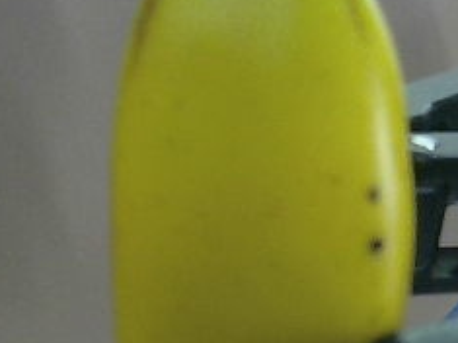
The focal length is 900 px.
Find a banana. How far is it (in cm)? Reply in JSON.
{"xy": [266, 195], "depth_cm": 10.6}
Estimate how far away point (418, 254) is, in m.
0.17
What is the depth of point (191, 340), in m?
0.11
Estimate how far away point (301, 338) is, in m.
0.11
